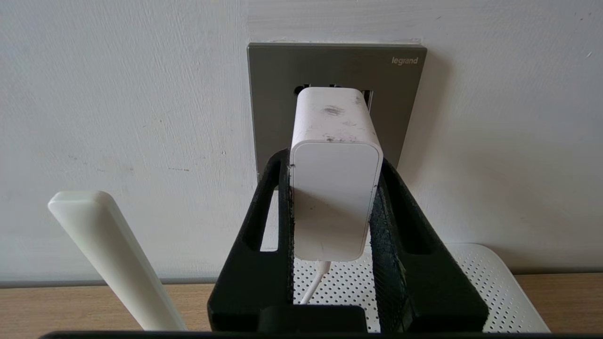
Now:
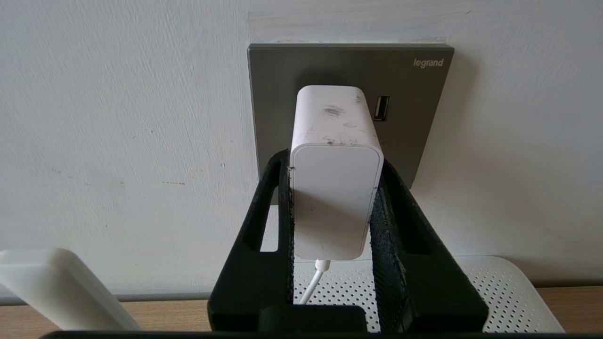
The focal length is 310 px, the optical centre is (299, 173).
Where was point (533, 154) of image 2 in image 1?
[505, 145]
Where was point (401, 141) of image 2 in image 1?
[383, 132]
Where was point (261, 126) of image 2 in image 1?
[258, 117]
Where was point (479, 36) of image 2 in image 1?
[449, 39]
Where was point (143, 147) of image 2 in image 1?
[152, 135]
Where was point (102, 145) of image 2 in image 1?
[115, 134]
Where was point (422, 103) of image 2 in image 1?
[401, 97]
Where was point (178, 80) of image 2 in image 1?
[186, 75]
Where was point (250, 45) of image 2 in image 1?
[250, 44]
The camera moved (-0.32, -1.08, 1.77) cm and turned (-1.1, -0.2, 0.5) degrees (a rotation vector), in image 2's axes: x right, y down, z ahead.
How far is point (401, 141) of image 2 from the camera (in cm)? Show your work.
In image 1: (383, 132)
Lens distortion: small
Without the rotation = (383, 132) rotated by (1.1, 0.2, -0.5) degrees = (384, 125)
Shift in x = 384 - 401 = -17 px
Pixels from centre = 384 - 299 = 85 px
Depth = (focal length × move right - pixels from centre × move ahead) / shift = (310 × (-0.32) - 85 × 1.77) / (-17) = (-99.2 - 150.45) / (-17) = -249.65 / (-17) = 14.7 cm
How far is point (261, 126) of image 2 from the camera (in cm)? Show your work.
In image 1: (258, 117)
Lens distortion: small
Without the rotation = (258, 117) rotated by (1.1, 0.2, -0.5) degrees = (258, 111)
Shift in y = 111 - 126 = -15 px
Pixels from centre = 111 - 173 = -62 px
Depth = (focal length × move down - pixels from centre × move ahead) / shift = (310 × (-1.08) - (-62) × 1.77) / (-15) = (-334.8 - (-109.74)) / (-15) = -225.06 / (-15) = 15.0 cm
